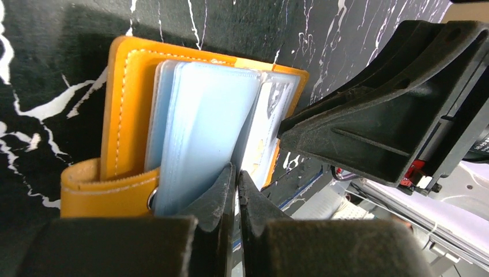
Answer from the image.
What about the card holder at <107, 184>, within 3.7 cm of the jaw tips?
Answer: no
